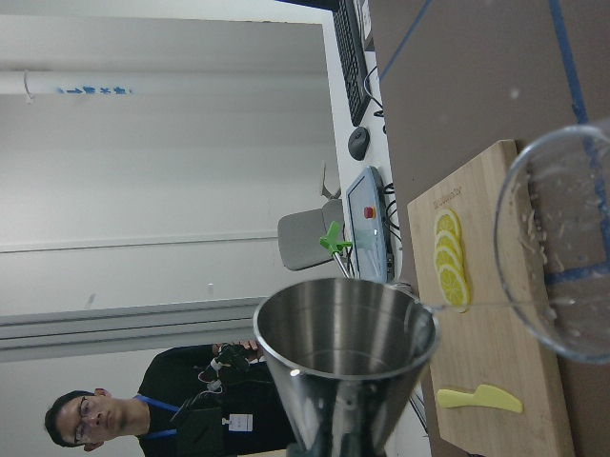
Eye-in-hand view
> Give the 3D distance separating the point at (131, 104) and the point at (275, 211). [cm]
Straight line: 107.6cm.
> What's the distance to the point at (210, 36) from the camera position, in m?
Its depth is about 2.220m.
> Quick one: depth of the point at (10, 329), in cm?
Estimated at 58.7cm.
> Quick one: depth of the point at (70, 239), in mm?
Roughly 2439mm.
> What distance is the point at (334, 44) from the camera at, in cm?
144.2cm or so.
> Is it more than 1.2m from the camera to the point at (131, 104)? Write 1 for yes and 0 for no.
1
